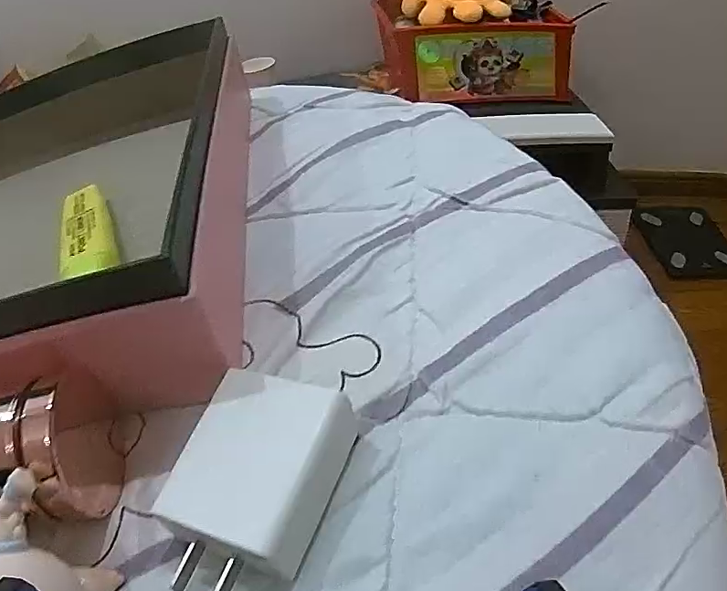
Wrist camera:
Operator: Range to the striped bed at (515, 385)? Tell me briefly.
Robot: The camera sees the striped bed at (515, 385) at a depth of 16.7 cm.
Operator: Give the depth of the pink black-rimmed box at (140, 347) relative to the camera. Tell me briefly.
Robot: The camera is separated from the pink black-rimmed box at (140, 347) by 15.7 cm.
Operator: Please tell me the depth of pixel (633, 359) as seen from the camera. Tell me briefly.
Robot: The z-distance from the camera to pixel (633, 359) is 17.2 cm.
